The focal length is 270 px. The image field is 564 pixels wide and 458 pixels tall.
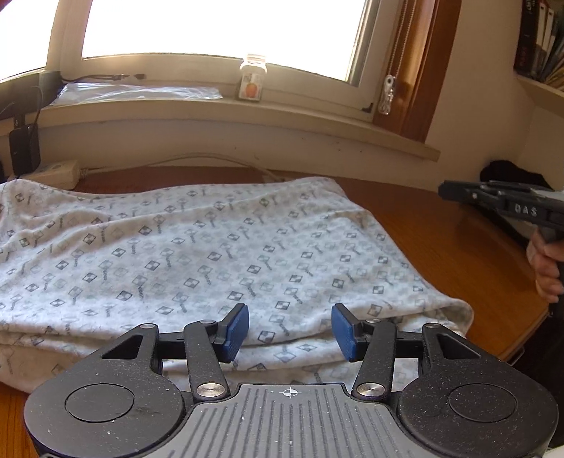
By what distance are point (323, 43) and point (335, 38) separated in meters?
0.035

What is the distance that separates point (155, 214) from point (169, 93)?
0.207 metres

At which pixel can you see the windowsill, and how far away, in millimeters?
(248, 115), 364 millimeters

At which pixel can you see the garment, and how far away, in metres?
(197, 249), 0.218 metres

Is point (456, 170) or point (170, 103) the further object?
point (456, 170)

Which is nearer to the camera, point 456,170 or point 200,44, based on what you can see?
point 200,44

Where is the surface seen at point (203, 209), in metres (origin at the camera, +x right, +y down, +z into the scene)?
(-0.079, -0.020, 0.267)

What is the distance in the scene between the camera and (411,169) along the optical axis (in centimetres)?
56.5

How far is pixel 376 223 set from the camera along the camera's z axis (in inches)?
11.81

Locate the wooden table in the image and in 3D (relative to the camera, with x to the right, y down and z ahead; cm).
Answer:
[441, 246], at (23.9, 2.4, 35.6)

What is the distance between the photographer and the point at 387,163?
53.5cm

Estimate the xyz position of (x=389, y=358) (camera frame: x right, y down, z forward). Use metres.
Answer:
(0.032, 0.038, 0.069)

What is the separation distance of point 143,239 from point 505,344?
374 mm

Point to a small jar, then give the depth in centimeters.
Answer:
[252,78], 39.2 centimeters

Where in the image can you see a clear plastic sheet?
[139,91]

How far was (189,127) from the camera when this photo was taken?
0.375m

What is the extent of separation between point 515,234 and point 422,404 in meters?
0.731

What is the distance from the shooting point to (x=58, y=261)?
16.0 centimetres

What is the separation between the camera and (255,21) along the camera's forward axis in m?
0.409

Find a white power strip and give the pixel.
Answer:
[57, 173]

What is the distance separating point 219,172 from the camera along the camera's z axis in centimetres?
40.9

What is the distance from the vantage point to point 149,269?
185mm

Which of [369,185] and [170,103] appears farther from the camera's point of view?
[369,185]
